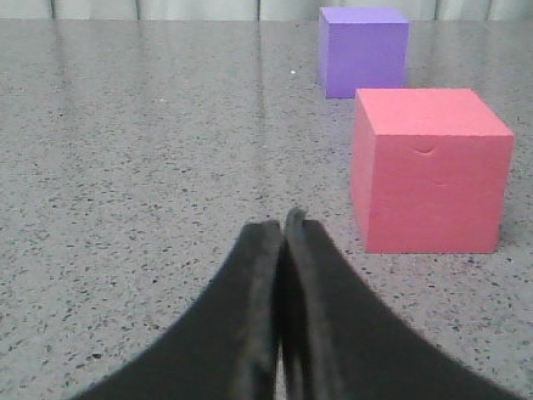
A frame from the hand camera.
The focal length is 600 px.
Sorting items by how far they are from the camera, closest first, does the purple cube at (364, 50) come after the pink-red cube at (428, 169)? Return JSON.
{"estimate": "yes"}
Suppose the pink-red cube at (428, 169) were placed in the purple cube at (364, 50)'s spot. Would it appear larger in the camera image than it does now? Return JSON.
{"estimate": "no"}
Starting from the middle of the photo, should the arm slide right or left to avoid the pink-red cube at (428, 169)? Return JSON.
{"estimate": "left"}
